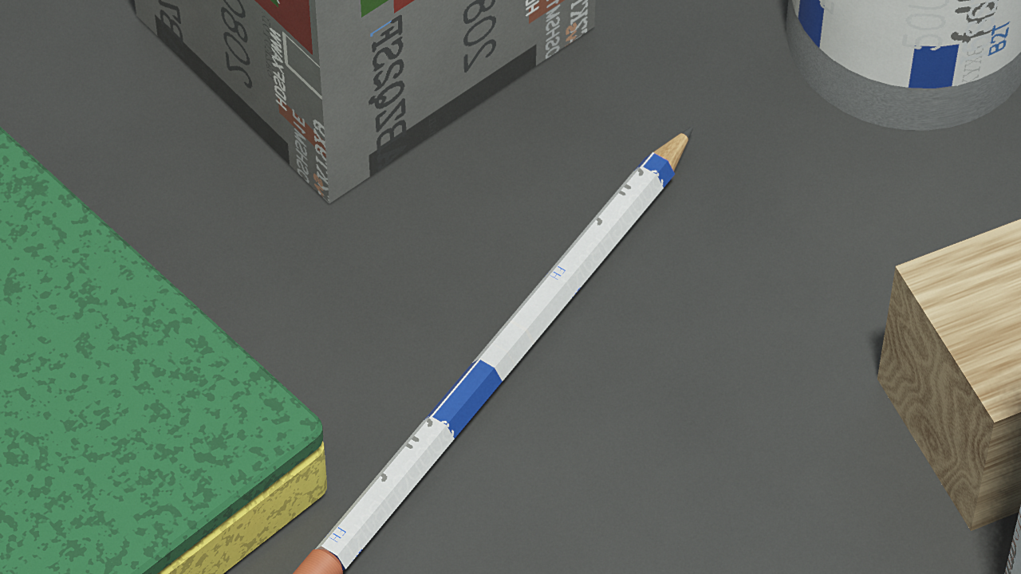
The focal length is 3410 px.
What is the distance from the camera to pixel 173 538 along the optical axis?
665 millimetres

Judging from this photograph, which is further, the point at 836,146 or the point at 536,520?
the point at 836,146

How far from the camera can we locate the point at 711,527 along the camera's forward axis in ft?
2.28

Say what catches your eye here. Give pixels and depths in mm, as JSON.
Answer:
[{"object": "pencil", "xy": [494, 363], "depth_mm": 711}]

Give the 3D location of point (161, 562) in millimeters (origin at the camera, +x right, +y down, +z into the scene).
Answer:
(-68, 54, 665)

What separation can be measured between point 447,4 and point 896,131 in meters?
0.11

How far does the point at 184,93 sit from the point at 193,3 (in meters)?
0.03

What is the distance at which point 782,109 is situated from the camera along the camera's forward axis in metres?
0.76

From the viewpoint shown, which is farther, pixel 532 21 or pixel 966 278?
pixel 532 21

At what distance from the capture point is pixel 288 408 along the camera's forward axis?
68.3cm

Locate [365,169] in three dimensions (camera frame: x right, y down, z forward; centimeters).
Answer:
(-3.2, -2.6, 74.3)

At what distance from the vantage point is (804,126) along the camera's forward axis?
2.480 feet

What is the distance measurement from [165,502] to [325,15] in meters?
0.10

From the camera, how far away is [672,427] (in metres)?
0.71

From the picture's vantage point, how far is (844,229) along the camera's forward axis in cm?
74.0

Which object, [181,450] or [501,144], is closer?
[181,450]

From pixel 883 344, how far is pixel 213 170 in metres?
0.15

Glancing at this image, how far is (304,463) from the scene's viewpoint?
0.68 m
